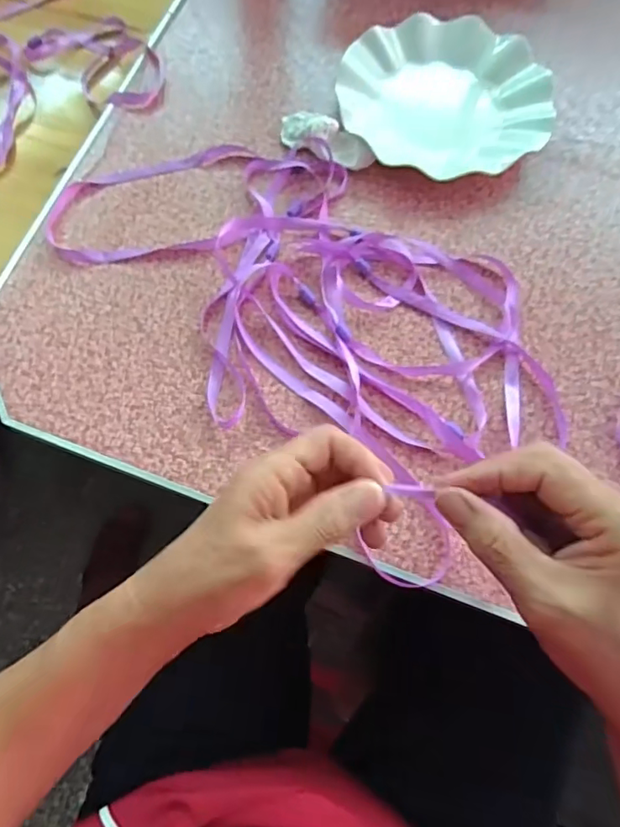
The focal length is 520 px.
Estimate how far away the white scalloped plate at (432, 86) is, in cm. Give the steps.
Edges: (336, 96), (552, 96)
Physical size: about 19.9 cm
Size in pixels = 552 - 336 = 216 px
Depth = focal length * physical size / size in pixels = 520 * 19.9 / 216 = 47.9 cm
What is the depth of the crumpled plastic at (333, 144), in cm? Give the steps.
Edges: (280, 122), (374, 155)
Physical size: about 8.8 cm
Size in pixels = sqrt((374 - 280)^2 + (155 - 122)^2) = 100 px
Depth = focal length * physical size / size in pixels = 520 * 8.8 / 100 = 45.8 cm
